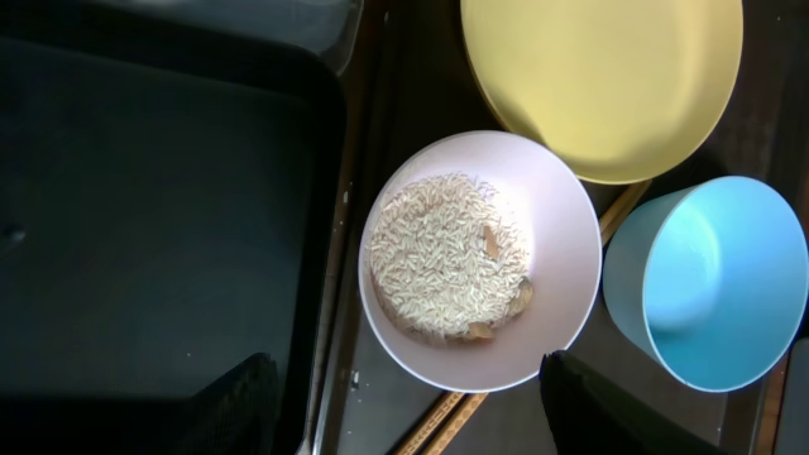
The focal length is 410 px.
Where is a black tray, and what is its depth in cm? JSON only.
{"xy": [172, 121], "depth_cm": 19.4}
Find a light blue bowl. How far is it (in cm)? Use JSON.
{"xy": [705, 277], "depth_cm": 27.7}
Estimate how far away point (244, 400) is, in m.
0.076
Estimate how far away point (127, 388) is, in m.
0.195
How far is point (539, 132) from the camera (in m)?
0.240
